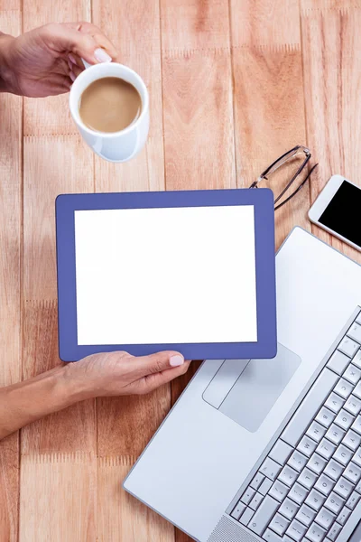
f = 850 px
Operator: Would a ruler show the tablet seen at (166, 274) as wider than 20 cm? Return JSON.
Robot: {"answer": true}
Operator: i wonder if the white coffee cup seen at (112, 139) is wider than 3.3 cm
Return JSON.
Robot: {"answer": true}
